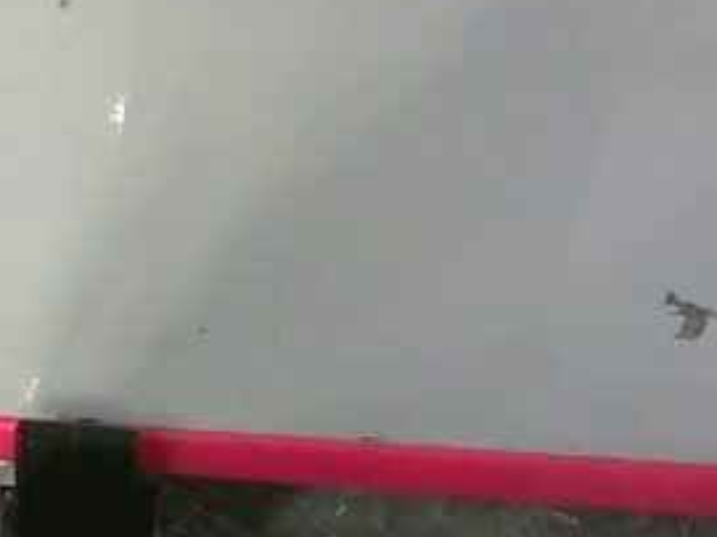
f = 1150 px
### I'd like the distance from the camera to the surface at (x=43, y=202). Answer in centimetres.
11.5 centimeters

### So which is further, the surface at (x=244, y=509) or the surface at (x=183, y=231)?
the surface at (x=244, y=509)

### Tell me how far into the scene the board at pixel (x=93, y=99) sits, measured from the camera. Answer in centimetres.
11.2 centimeters

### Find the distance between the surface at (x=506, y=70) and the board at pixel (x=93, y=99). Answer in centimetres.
3.9 centimeters

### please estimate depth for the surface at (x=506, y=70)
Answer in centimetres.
11.2 centimeters

